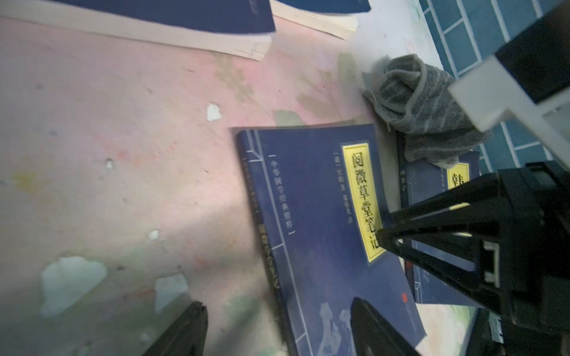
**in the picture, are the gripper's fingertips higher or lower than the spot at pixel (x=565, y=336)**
Higher.

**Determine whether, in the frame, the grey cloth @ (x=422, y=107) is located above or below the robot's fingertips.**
Above.

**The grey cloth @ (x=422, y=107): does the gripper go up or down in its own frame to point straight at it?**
Up.

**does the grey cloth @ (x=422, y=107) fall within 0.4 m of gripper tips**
Yes.

